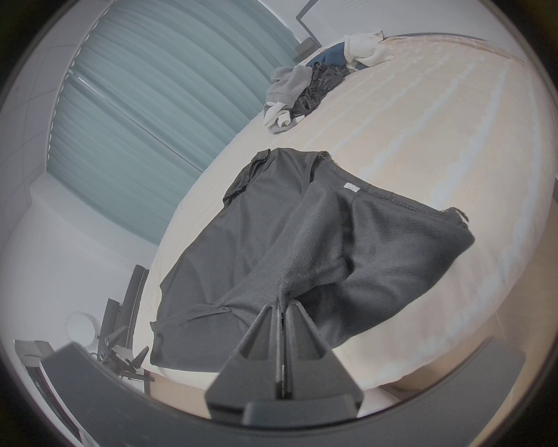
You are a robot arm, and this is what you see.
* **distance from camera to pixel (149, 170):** 137 centimetres.
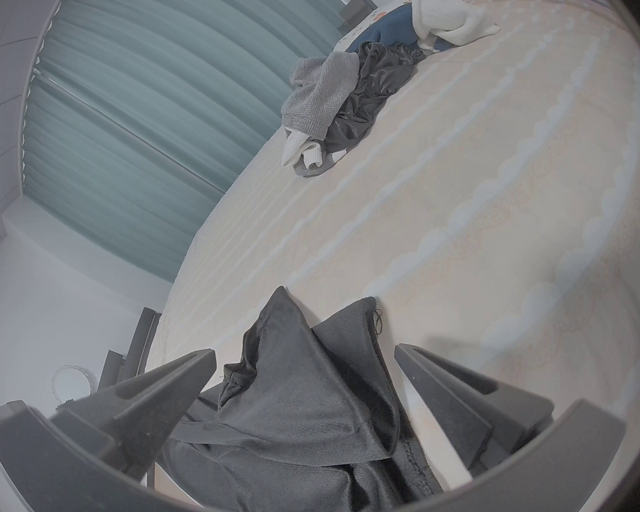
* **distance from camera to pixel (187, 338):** 43 centimetres.
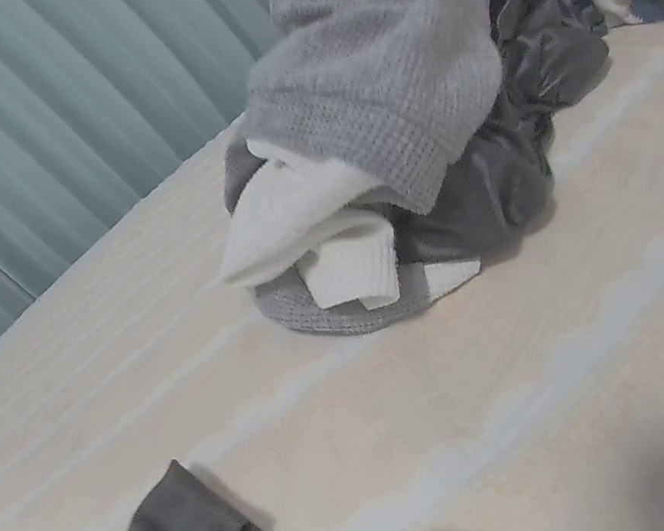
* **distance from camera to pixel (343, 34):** 16 centimetres.
